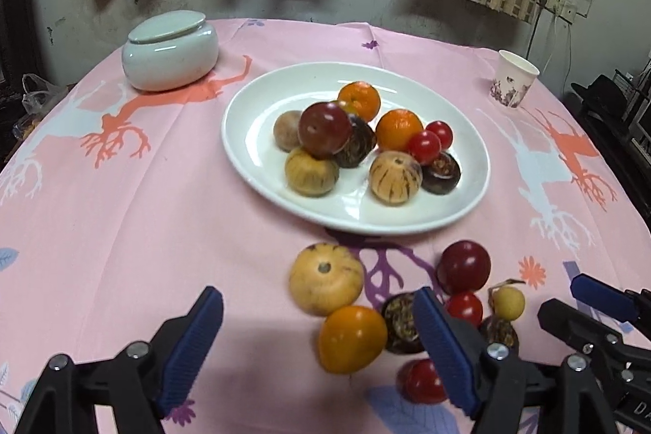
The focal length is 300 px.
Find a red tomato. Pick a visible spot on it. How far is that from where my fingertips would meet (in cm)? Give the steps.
Where the fingertips would meet: pixel (315, 288), depth ≈ 13.1 cm
Red tomato: pixel (424, 146), depth ≈ 23.4 cm
Ahead = object depth − fingertip depth = 23.4 − 13.1 = 10.3 cm
Right of the fingertips ≈ 8.9 cm
Down from the fingertips ≈ -8.6 cm
Total distance = √(ahead² + right² + down²) = √(10.3² + 8.9² + (-8.6)²) = 16.1 cm
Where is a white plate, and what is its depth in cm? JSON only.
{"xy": [350, 206], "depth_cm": 23.8}
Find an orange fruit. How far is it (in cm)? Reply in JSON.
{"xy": [399, 124], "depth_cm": 25.1}
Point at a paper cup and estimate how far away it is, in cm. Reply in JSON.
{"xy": [514, 77], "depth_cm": 34.6}
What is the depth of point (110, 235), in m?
0.200
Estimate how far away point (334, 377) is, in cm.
16.2
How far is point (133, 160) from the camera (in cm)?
25.1
